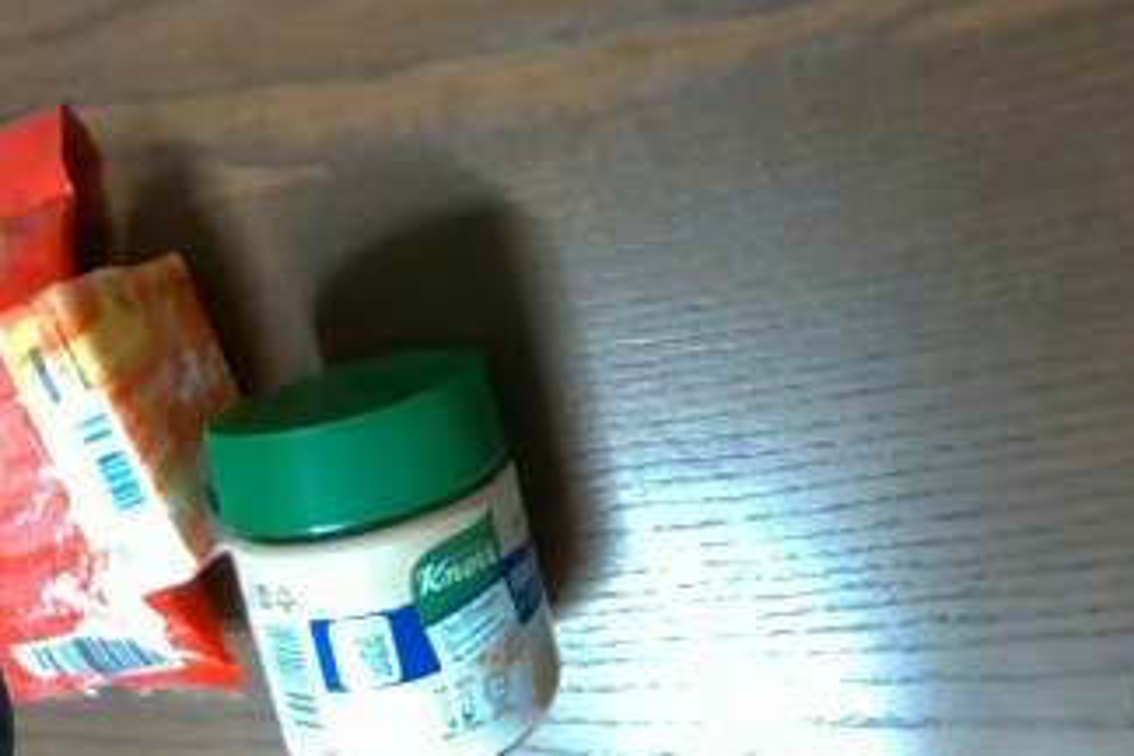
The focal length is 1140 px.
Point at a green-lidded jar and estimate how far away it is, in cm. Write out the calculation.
Pixel: (362, 460)
Edge pixels: (250, 611), (527, 536)
Apparent size = √((527 − 250)² + (611 − 536)²) = 287 px
True size ≈ 6.2 cm
Depth = focal length × true size / apparent size = 1140 × 6.2 / 287 = 24.6 cm
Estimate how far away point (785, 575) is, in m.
0.276
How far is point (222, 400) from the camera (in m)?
0.282
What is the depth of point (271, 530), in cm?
23.8
